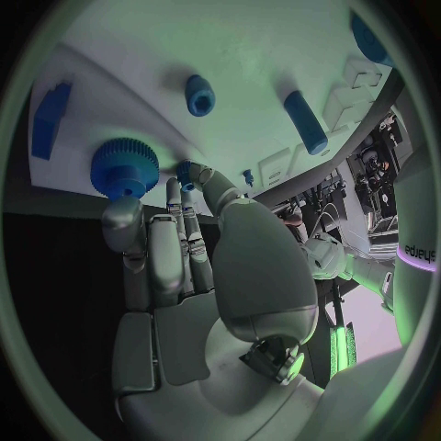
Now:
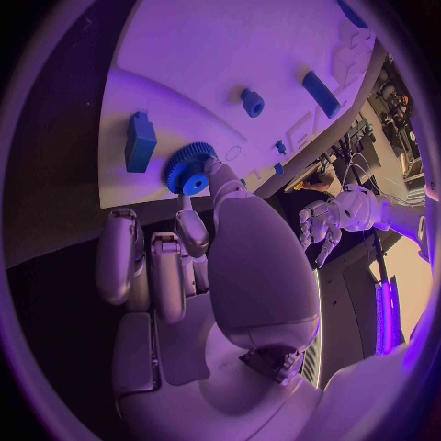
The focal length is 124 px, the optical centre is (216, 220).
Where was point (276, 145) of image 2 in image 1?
[243, 173]
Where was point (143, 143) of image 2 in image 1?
moved
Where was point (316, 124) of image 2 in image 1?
[292, 164]
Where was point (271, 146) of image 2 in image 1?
[238, 173]
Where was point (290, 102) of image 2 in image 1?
[267, 125]
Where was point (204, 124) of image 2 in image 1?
[140, 117]
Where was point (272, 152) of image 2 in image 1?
[237, 180]
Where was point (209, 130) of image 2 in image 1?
[149, 127]
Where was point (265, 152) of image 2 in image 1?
[229, 177]
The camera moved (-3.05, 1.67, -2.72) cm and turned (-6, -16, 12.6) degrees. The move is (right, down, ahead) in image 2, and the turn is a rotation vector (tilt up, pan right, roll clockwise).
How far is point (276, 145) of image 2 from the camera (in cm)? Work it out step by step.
Match in image 1: (243, 173)
Lens distortion: too large to triangulate
Depth ~ 18.7 cm
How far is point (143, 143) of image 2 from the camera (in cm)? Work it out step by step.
Match in image 1: it moved, so can't triangulate
Depth ~ 5.3 cm
